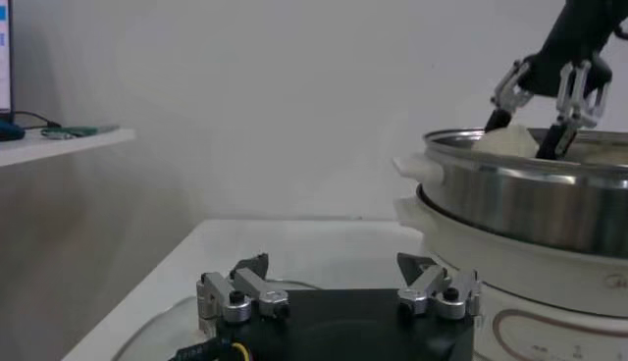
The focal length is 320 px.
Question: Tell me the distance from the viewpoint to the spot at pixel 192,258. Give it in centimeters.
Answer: 55.6 cm.

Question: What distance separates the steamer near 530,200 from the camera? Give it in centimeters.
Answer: 26.9 cm.

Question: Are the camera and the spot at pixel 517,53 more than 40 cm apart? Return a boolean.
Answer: True

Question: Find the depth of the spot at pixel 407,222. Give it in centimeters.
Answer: 37.7 cm.

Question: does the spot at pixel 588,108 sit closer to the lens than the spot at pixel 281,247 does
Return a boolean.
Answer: True

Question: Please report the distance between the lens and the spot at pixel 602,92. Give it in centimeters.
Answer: 29.8 cm.

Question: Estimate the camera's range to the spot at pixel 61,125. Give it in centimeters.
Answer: 69.6 cm.

